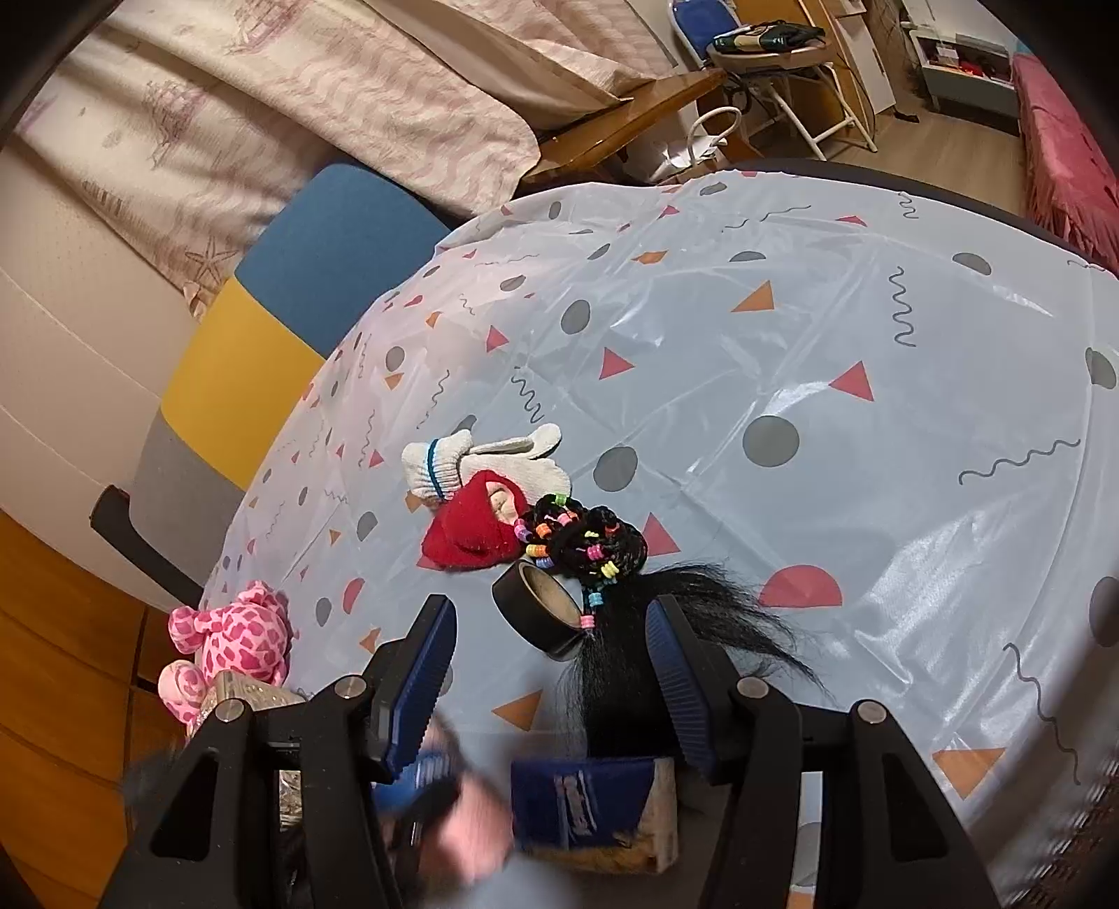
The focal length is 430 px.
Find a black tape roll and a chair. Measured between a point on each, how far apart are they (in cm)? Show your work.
Black tape roll: pixel (536, 609), depth ≈ 19.1 cm
Chair: pixel (280, 308), depth ≈ 70.4 cm
Difference across the image ≈ 69.6 cm
Depth difference = 70.4 − 19.1 = 51.3 cm
Distance = √(difference across the image² + depth difference²) = √(69.6² + 51.3²) = 86.5 cm
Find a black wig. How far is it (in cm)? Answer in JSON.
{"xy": [618, 653], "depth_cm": 17.9}
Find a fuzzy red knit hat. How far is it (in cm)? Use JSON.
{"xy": [469, 528], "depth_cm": 25.8}
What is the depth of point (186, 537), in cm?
81.6
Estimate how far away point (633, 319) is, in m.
0.301
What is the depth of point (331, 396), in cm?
62.0
